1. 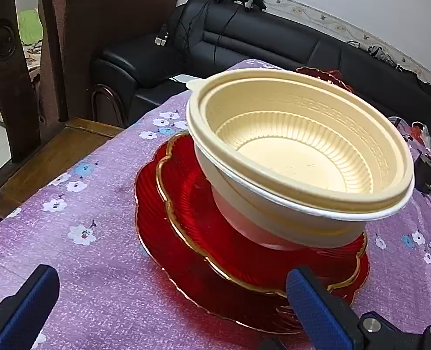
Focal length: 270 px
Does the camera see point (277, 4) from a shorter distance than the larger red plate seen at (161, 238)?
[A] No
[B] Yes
[A]

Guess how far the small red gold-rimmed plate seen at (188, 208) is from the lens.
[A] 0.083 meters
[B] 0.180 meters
[B]

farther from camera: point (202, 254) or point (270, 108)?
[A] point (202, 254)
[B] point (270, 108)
[B]

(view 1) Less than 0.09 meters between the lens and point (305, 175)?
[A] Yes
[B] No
[B]

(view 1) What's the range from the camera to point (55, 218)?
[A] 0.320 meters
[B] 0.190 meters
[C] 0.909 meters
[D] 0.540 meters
[B]

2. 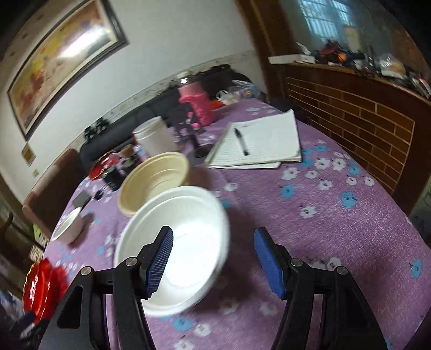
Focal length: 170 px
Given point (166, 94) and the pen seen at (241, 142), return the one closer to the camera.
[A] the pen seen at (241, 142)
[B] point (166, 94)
[A]

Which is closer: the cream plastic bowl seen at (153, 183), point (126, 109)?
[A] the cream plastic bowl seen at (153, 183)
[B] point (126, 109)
[A]

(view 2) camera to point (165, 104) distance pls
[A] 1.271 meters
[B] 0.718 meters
[A]

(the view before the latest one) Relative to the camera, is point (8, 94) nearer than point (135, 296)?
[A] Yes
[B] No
[B]

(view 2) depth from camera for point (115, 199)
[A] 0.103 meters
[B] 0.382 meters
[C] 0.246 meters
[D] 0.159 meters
[B]

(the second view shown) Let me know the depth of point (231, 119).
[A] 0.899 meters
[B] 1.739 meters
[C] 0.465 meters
[C]

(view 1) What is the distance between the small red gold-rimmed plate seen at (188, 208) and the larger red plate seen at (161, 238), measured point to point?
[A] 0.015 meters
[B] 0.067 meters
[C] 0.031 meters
[C]

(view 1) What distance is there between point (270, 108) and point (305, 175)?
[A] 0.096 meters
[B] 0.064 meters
[B]

